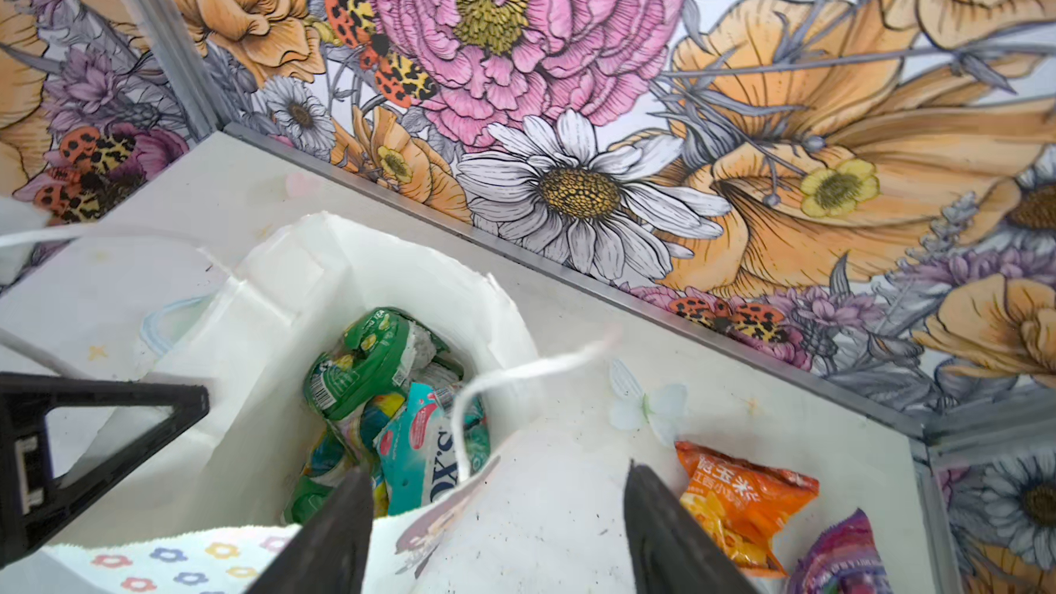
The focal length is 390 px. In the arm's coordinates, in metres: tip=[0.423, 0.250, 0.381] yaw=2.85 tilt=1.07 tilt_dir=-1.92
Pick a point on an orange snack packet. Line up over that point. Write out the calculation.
Orange snack packet: at (742, 499)
Where the gripper would land: (456, 539)
Error right in the image ~ 0.274 m
Error up in the image ~ 0.026 m
Image right, in the arm's axes = (cos(yaw), sin(yaw)) = (cos(2.85), sin(2.85)) = (-0.958, 0.287)
Image up, in the arm's axes = (-sin(yaw), cos(yaw)) = (-0.287, -0.958)
Move = error right * image right + error up * image up = 0.274 * (-0.958, 0.287) + 0.026 * (-0.287, -0.958) = (-0.270, 0.054) m
Target = tip + move = (0.423, 0.250) + (-0.270, 0.054) = (0.153, 0.304) m
Length of the move = sqrt((-0.270)**2 + 0.054**2) = 0.275 m
Lined up already (within 0.02 m)? 0.275 >= 0.02, so no
